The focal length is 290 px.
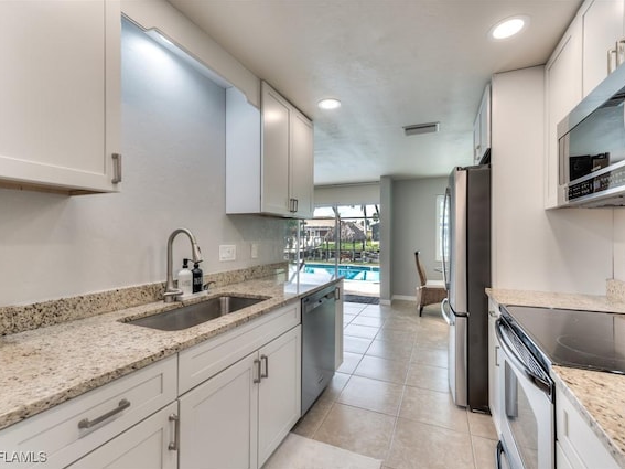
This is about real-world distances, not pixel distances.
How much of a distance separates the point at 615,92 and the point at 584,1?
29.5 inches

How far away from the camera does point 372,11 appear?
1444 mm

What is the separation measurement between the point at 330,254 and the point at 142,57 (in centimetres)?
548

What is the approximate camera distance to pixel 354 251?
7591 mm

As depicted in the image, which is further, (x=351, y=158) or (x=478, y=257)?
(x=351, y=158)

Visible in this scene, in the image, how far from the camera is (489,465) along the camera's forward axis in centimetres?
160

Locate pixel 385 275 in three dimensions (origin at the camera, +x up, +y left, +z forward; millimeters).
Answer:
(-788, -1414, 5500)

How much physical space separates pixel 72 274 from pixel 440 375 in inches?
112

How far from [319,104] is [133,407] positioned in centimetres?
238

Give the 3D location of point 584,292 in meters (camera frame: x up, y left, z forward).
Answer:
(-0.37, -1.72, 1.76)

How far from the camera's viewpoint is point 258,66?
1991 millimetres

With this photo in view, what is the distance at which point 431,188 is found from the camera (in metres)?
5.57

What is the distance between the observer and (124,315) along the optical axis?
1.36m

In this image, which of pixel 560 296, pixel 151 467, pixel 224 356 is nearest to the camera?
pixel 151 467

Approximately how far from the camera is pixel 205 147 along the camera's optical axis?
6.75 feet

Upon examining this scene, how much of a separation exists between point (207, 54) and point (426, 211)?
4.87m

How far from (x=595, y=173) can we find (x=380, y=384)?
7.05 ft

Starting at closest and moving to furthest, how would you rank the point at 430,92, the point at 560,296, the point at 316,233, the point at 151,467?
the point at 151,467 < the point at 560,296 < the point at 430,92 < the point at 316,233

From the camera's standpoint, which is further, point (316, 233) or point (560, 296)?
point (316, 233)

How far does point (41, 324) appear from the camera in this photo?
1.17m

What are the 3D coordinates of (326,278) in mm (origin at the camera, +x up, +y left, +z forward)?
(-396, -135, 2577)

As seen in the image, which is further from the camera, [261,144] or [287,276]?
[287,276]

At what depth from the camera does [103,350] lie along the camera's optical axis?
3.15 feet
